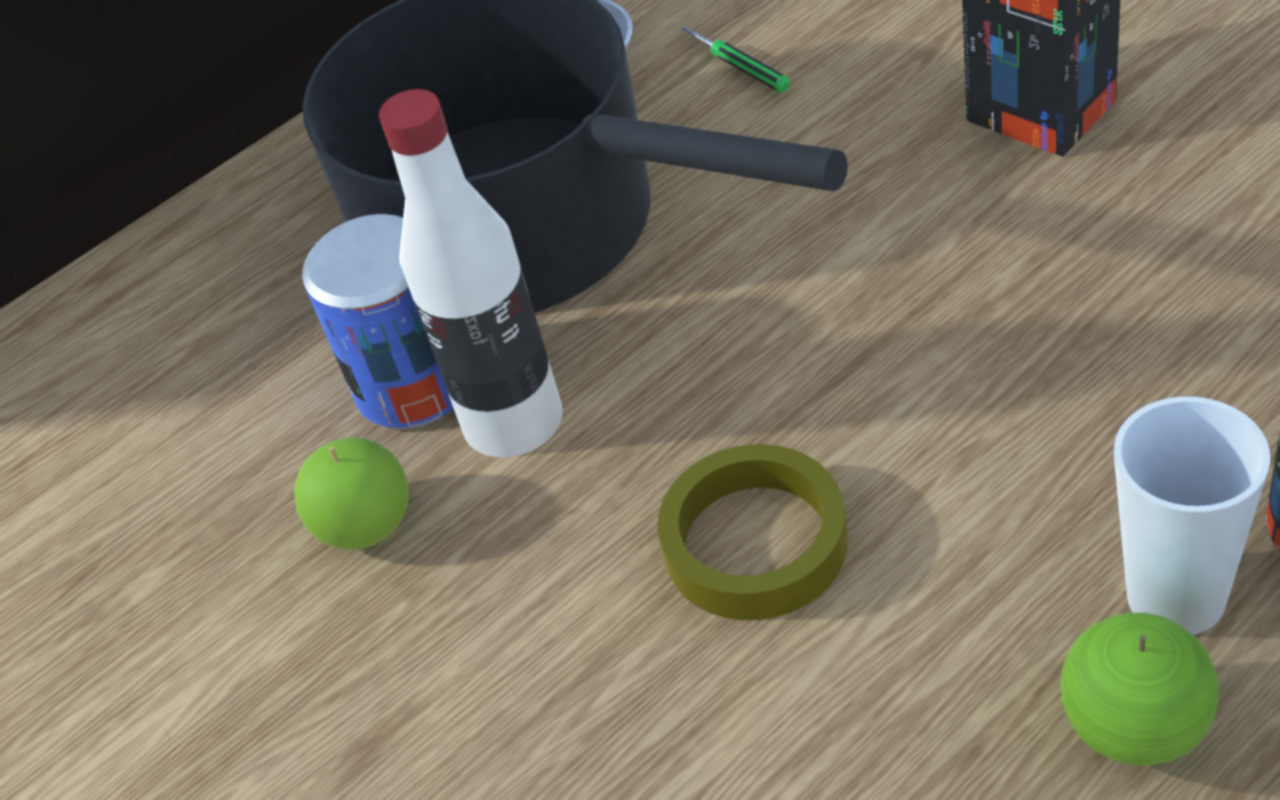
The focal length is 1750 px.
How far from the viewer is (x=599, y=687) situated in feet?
2.920

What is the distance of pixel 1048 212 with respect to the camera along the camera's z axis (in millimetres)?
1064

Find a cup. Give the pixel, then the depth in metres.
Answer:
[1186, 470], 0.836 metres

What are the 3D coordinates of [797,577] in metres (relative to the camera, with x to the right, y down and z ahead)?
(0.080, 0.090, 0.886)

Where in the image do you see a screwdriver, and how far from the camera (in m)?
(745, 63), 1.192 m

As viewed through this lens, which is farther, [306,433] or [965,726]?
[306,433]

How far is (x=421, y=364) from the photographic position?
99.4 cm

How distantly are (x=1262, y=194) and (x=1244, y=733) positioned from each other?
1.218 feet

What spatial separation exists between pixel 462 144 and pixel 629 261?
175mm

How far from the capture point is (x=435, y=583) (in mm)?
952

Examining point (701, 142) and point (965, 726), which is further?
point (701, 142)

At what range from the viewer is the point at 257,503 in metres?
1.013

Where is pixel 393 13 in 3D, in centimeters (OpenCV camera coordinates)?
(-15.8, -24.8, 112.5)

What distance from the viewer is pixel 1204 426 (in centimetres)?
81.4

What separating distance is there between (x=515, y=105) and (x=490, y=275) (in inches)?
12.59

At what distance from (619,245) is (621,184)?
4.2cm

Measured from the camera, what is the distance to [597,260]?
1078mm

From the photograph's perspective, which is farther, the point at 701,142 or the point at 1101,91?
the point at 1101,91

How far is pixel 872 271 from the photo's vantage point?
41.54 inches
